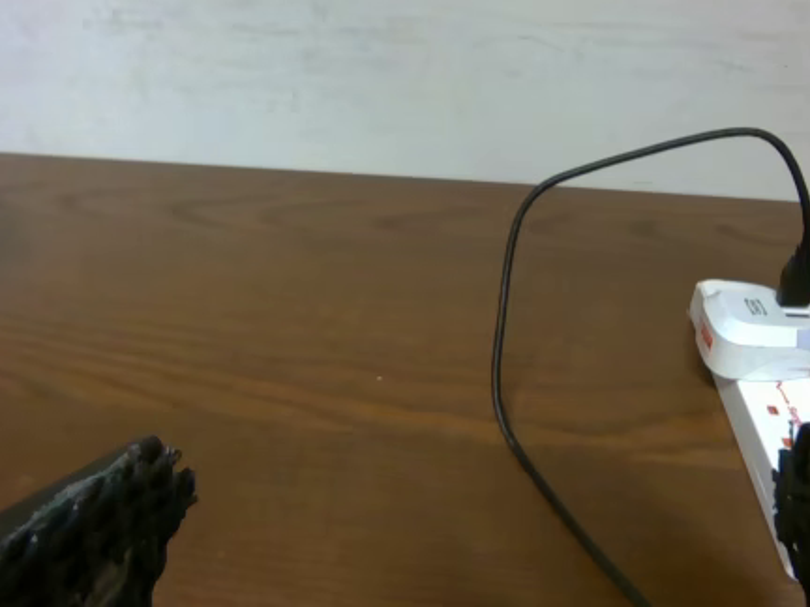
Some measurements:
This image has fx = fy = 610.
Input: Is the tool tip left of the white adapter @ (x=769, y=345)?
Output: Yep.
Input: Going 4.3 inches along the direction the fingers point: short of the white adapter still?
Output: Yep.
